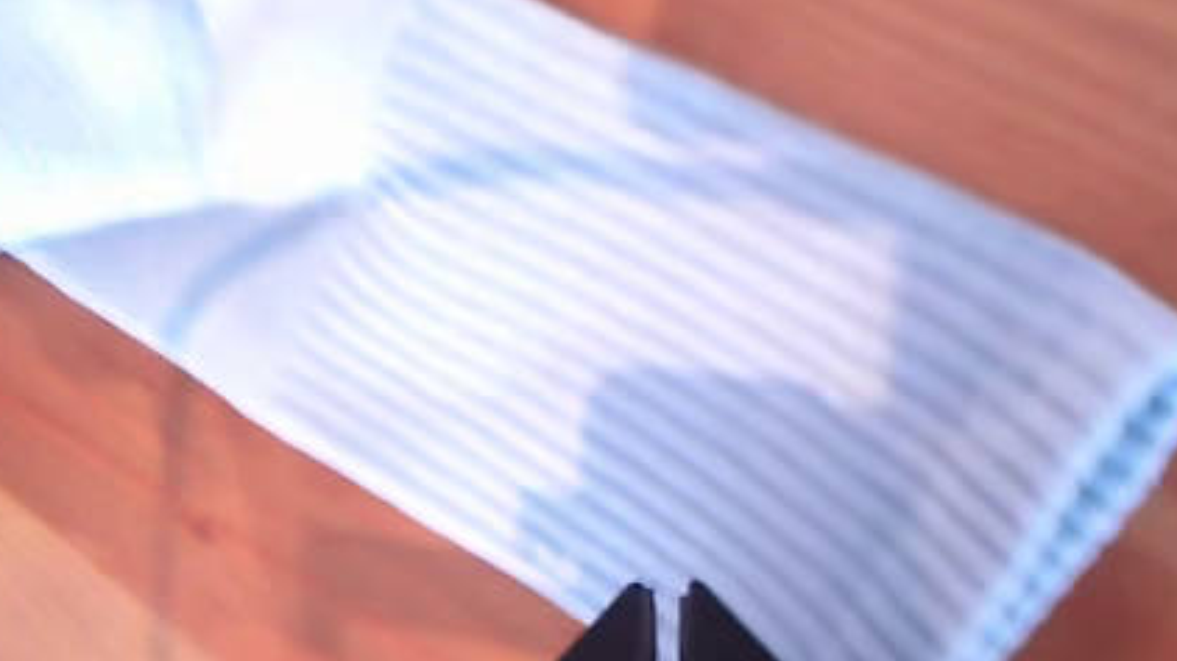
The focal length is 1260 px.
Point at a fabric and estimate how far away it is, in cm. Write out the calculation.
Location: (617, 322)
Opposite edges: (355, 477), (579, 24)
Apparent size = sqrt((579 - 355)**2 + (477 - 24)**2) = 505 px
True size ~ 6.5 cm
Distance = focal length * true size / apparent size = 1260 * 6.5 / 505 = 16.2 cm
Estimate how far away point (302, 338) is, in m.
0.167
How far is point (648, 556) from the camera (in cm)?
15.1
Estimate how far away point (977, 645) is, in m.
0.133
